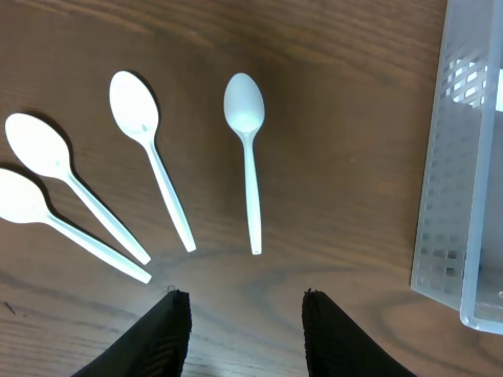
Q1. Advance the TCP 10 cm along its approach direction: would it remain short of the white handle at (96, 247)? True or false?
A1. true

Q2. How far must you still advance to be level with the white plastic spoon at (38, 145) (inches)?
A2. approximately 8.2 in

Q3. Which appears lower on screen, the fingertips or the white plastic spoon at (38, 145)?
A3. the fingertips

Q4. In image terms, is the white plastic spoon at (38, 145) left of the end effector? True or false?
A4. true

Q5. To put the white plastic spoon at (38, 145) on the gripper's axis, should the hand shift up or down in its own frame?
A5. down

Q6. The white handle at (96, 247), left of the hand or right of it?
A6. left

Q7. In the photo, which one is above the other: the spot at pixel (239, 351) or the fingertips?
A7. the fingertips

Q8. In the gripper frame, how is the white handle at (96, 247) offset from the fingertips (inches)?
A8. 4.9 in to the left, 4.0 in down, 6.7 in forward

